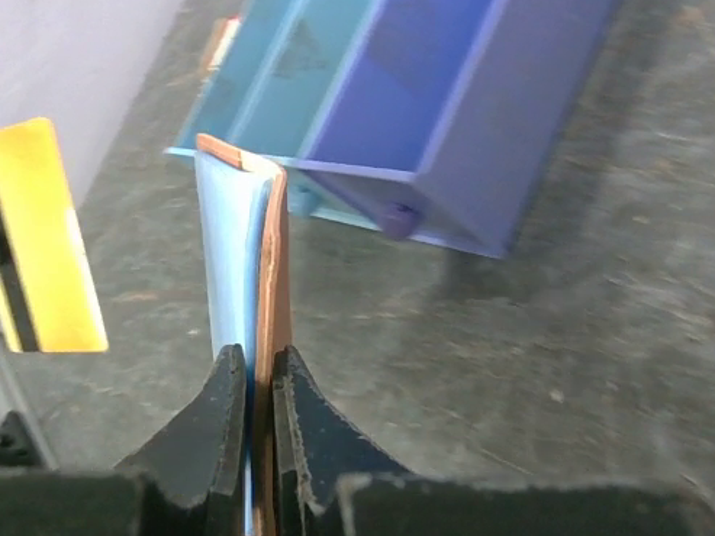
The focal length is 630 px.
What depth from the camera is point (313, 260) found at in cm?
38.1

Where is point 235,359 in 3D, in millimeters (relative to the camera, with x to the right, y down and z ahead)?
(-26, 20, 131)

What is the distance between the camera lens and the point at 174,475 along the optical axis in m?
0.073

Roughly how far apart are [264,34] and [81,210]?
39.1 centimetres

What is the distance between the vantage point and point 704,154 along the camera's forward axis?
253 millimetres

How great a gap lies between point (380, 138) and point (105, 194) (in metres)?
0.458

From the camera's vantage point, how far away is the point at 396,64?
317mm

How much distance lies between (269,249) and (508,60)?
17.5 centimetres

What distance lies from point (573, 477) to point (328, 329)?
152mm

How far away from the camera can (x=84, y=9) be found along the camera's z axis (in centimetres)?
73.4

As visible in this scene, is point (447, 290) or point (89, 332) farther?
point (447, 290)

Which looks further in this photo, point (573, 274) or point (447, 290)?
point (447, 290)

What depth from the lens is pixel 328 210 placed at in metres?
0.358

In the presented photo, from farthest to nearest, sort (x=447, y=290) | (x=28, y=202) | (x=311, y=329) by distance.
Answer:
(x=311, y=329) → (x=447, y=290) → (x=28, y=202)

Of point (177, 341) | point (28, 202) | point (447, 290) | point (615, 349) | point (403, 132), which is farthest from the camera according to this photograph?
point (177, 341)

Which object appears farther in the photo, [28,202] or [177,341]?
[177,341]

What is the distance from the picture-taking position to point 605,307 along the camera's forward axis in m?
0.252

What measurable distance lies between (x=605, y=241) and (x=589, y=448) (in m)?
0.082

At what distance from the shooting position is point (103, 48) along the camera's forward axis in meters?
0.759

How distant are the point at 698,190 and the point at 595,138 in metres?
0.052

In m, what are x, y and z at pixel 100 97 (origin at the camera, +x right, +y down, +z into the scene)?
(-0.328, -0.219, 0.769)

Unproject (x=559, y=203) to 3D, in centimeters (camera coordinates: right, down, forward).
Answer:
(8.5, -2.8, 28.5)

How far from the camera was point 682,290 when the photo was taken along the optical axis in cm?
23.7
